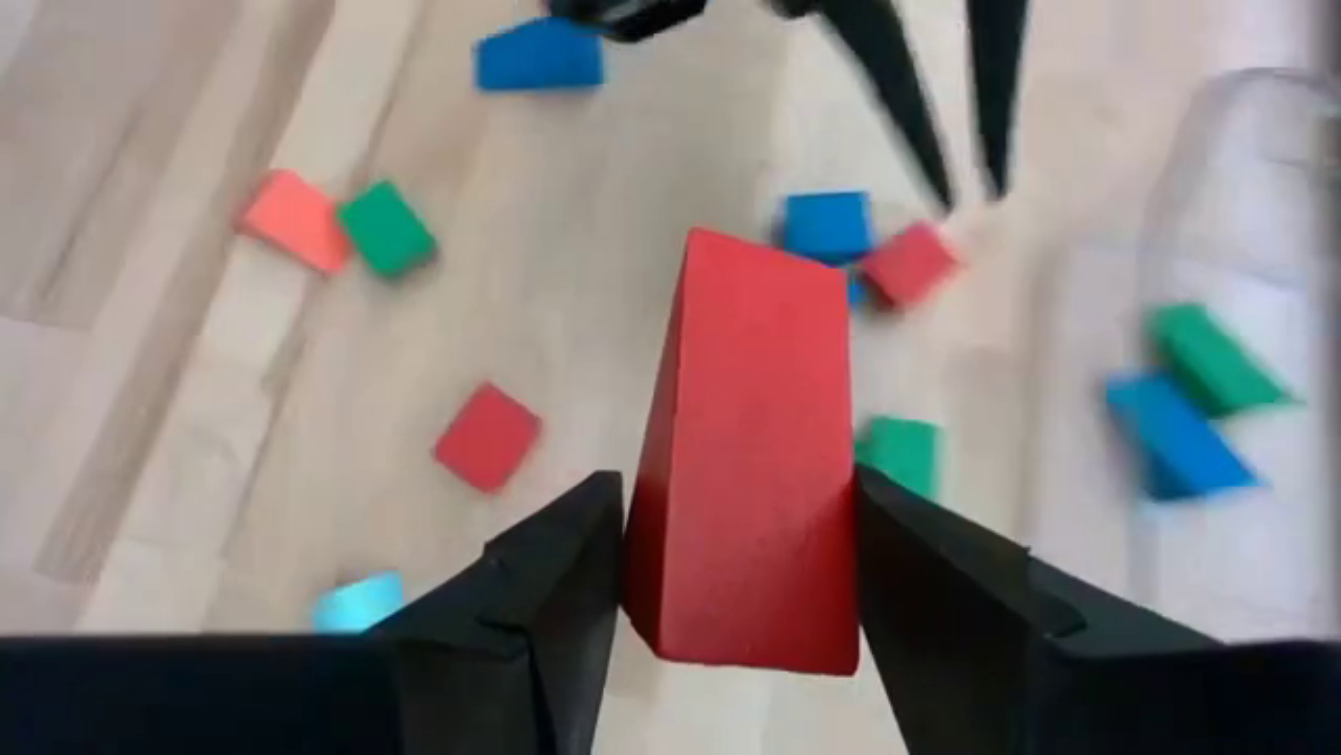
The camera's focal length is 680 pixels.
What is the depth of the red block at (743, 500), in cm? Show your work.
Real span ≈ 6.3 cm
Opposite edges: (738, 664), (753, 245)
Apparent span = √((753 - 738)² + (664 - 245)²) = 419 px
Distance = focal length · real span / apparent span = 680 · 6.3 / 419 = 10.2 cm
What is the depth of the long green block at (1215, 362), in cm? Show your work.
Real span ≈ 3.4 cm
Opposite edges: (1185, 393), (1237, 341)
Apparent span = √((1237 - 1185)² + (393 - 341)²) = 74 px
Distance = focal length · real span / apparent span = 680 · 3.4 / 74 = 31.2 cm
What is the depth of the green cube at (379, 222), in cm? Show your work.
Real span ≈ 4.0 cm
Opposite edges: (360, 196), (412, 265)
Apparent span = √((412 - 360)² + (265 - 196)²) = 86 px
Distance = focal length · real span / apparent span = 680 · 4.0 / 86 = 31.6 cm
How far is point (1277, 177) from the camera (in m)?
0.357
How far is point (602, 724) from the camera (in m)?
0.275
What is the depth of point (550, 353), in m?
0.313
